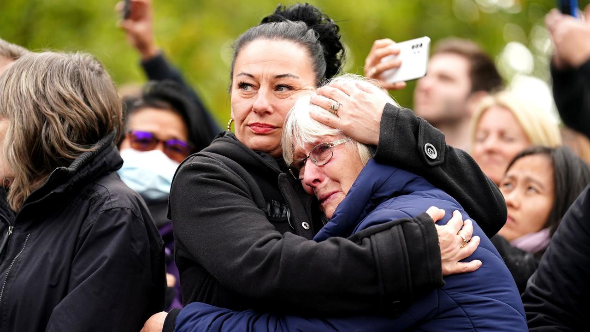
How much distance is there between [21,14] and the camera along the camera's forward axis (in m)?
6.29

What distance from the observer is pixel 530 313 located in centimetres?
311

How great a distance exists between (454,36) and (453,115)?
5.27m

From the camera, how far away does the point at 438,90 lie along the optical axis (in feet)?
19.3

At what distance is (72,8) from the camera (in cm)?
687

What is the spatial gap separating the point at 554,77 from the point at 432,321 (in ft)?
8.49

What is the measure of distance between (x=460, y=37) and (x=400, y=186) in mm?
8758

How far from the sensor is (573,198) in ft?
12.7

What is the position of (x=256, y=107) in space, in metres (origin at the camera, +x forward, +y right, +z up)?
(3.02, -0.17, 0.26)

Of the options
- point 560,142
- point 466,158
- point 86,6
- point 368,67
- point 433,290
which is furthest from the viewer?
point 86,6

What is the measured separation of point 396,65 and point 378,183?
111 centimetres

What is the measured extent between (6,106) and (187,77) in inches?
200

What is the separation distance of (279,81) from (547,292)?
1.53 metres

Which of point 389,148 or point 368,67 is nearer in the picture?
point 389,148

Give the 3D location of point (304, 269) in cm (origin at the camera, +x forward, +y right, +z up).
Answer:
(231, 3, -35)

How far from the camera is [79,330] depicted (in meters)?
2.60

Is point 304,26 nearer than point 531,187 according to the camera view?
Yes

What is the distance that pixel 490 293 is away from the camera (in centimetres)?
240

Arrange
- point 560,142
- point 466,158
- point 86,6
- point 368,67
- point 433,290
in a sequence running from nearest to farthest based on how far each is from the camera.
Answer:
1. point 433,290
2. point 466,158
3. point 368,67
4. point 560,142
5. point 86,6

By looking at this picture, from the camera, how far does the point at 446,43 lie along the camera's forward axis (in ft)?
20.3

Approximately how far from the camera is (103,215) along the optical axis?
279cm

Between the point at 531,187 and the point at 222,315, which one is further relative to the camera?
the point at 531,187

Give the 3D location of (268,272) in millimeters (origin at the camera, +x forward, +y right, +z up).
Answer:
(2346, -92, -363)
